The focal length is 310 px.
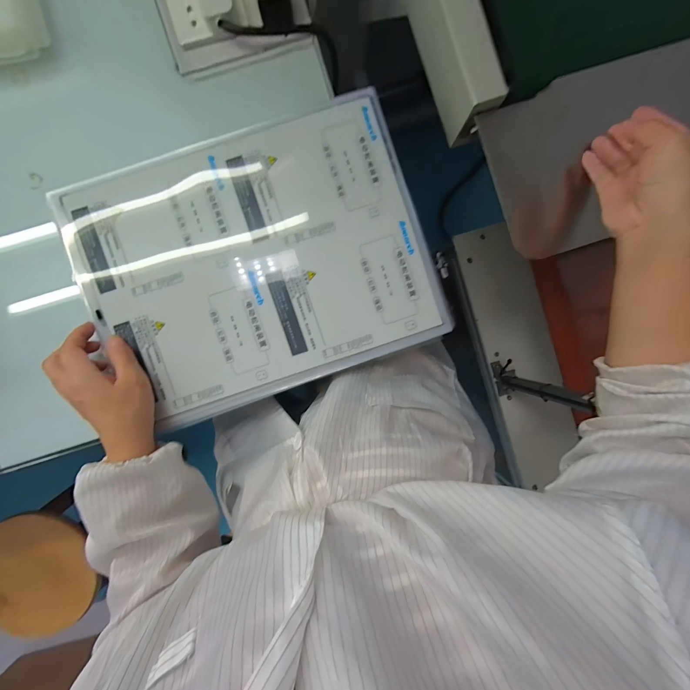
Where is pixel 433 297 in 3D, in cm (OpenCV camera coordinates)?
(10.2, -5.4, 35.1)

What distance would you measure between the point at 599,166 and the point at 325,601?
1.515 feet

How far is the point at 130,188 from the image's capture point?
0.343m

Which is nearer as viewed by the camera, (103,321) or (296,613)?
(296,613)

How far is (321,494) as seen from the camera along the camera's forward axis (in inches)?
10.66

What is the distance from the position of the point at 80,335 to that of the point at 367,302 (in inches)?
12.38

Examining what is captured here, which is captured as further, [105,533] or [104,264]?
[104,264]

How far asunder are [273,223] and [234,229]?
4.4 centimetres

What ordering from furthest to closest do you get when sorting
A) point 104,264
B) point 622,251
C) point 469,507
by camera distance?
1. point 104,264
2. point 622,251
3. point 469,507

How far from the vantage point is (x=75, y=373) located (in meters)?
0.301

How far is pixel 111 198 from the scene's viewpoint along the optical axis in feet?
1.123

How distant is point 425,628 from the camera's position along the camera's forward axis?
0.156 m

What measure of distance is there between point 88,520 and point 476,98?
575 millimetres

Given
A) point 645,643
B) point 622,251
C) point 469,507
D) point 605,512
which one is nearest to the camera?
point 645,643

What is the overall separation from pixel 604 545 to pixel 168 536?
34.9 centimetres

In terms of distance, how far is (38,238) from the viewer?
598 mm

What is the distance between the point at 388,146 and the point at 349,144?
4.5cm

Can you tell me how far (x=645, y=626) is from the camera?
12.6cm

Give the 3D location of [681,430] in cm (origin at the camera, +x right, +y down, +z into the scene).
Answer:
(26.4, 6.7, 23.9)

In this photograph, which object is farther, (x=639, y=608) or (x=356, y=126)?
(x=356, y=126)

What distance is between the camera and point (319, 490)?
27.3cm

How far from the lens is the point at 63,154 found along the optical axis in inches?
24.12

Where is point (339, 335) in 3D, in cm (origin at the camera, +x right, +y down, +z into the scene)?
(-0.6, -1.1, 34.9)
